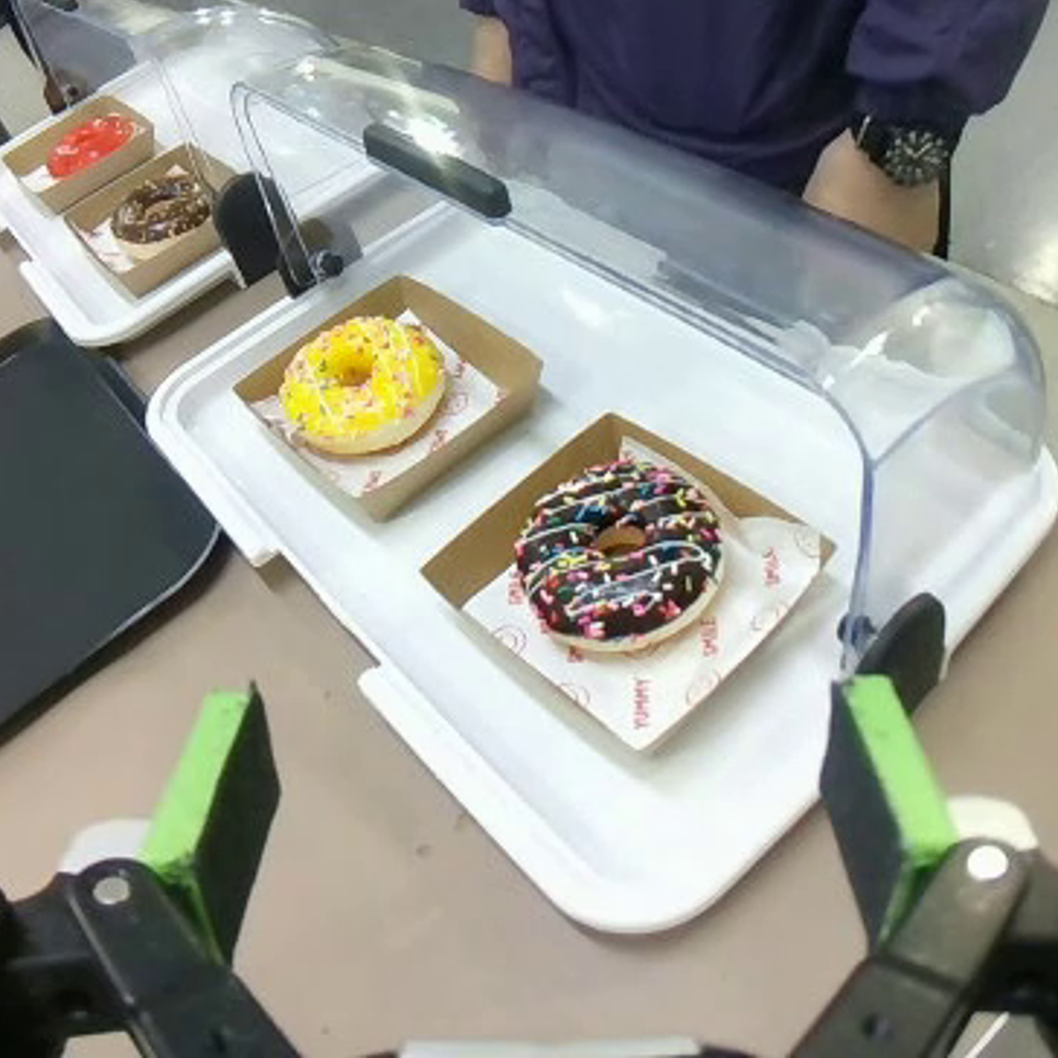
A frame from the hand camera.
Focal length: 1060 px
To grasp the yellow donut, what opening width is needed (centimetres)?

~8.8 cm.

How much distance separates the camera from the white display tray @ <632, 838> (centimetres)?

~39.2 cm.

